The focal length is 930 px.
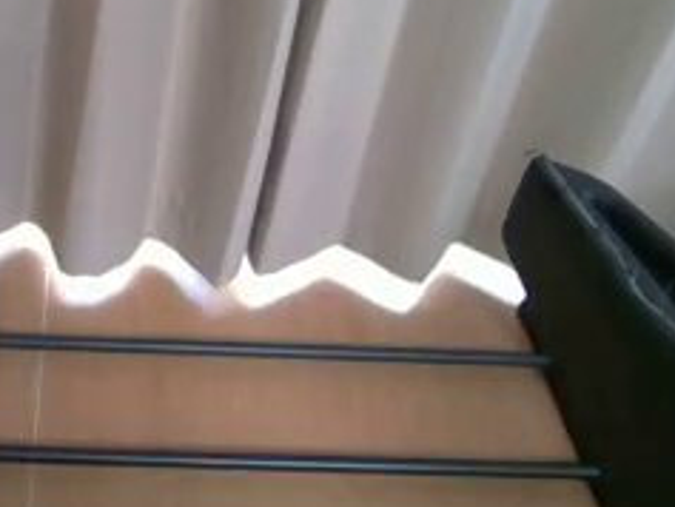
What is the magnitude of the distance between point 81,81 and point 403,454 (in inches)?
22.68

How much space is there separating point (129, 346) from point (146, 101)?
12.15 inches

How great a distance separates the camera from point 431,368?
1.27 metres

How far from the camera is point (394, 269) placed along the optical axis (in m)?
1.35

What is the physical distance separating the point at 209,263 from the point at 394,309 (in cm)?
26.2

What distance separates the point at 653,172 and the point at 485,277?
0.25m

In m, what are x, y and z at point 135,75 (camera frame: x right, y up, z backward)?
(-0.229, 0.205, -1.046)

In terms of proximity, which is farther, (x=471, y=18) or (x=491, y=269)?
(x=491, y=269)

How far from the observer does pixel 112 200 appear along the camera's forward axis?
3.787 ft

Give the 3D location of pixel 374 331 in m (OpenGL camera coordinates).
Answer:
(0.043, -0.103, -1.290)

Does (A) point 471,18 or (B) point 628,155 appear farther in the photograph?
(B) point 628,155

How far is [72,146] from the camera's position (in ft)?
3.53

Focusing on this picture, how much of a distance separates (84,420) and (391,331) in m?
0.43

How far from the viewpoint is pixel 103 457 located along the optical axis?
3.398 feet

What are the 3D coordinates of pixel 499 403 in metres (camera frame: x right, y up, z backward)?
(0.192, -0.185, -1.248)

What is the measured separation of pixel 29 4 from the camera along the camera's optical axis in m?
0.97

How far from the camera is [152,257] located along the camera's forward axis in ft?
4.20

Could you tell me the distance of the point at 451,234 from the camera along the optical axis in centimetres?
136.2

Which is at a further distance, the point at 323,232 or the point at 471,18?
the point at 323,232

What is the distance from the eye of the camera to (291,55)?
1060mm

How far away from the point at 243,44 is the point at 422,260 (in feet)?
1.44
